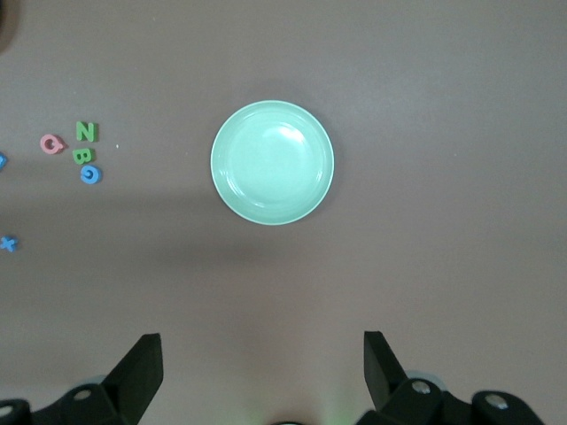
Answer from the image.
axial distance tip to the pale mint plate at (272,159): 16.5 in
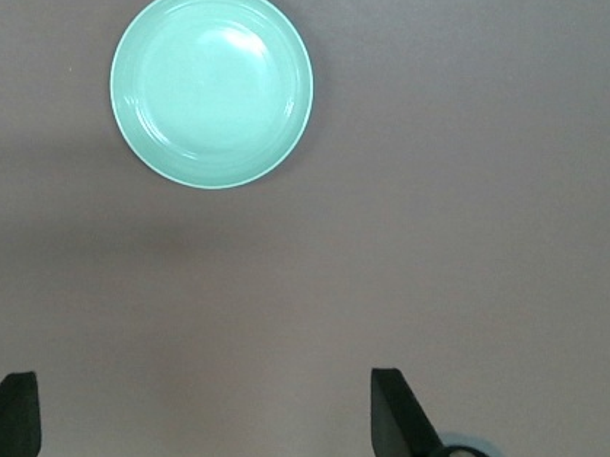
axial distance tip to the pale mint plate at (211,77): 16.5 in
